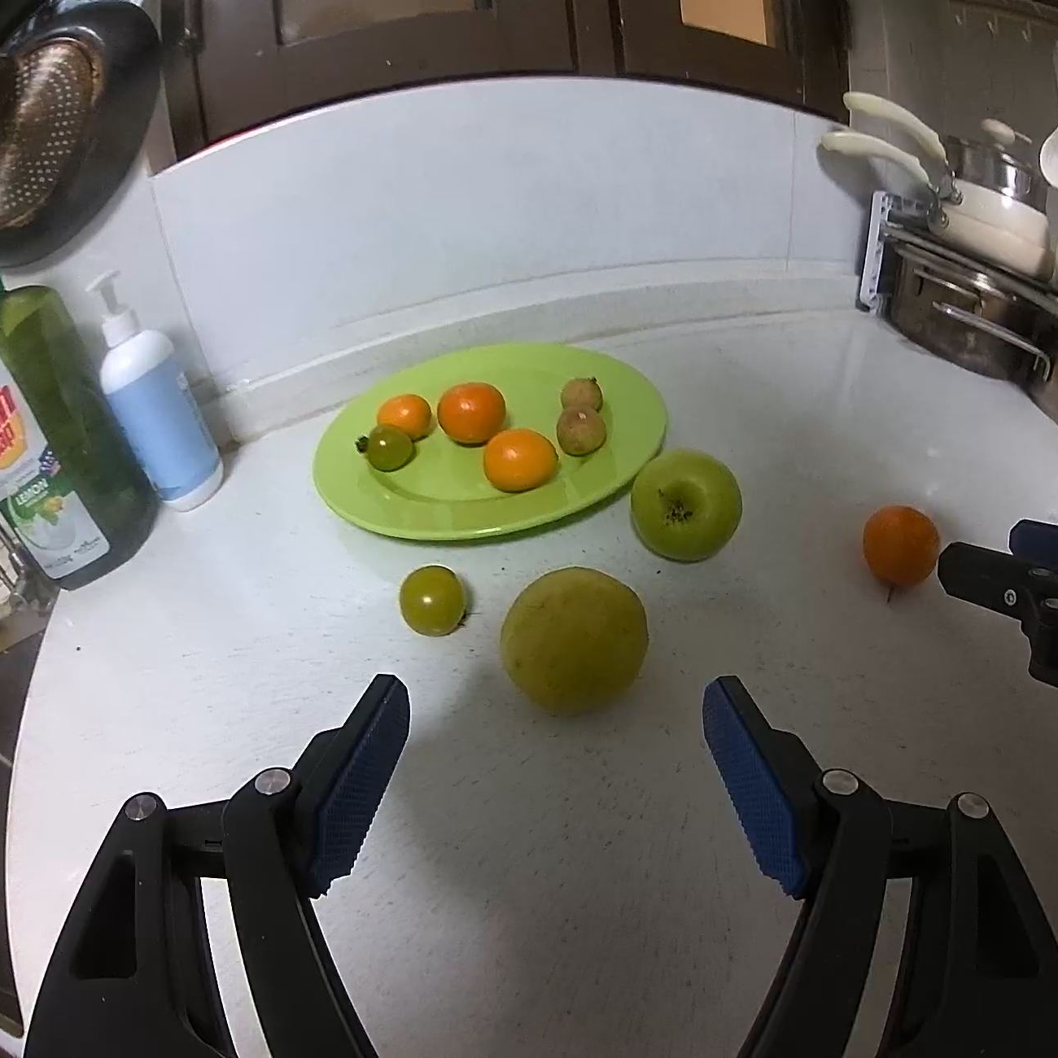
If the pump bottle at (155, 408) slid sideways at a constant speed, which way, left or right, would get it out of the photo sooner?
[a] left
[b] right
a
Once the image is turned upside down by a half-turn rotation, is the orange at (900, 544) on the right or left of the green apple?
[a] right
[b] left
b
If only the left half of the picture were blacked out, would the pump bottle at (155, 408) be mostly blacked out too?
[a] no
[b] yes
b
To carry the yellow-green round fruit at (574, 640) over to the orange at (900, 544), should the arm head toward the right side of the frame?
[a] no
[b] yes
b
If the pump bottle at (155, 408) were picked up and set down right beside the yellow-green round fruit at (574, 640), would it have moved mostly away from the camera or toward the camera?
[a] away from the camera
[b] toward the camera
b
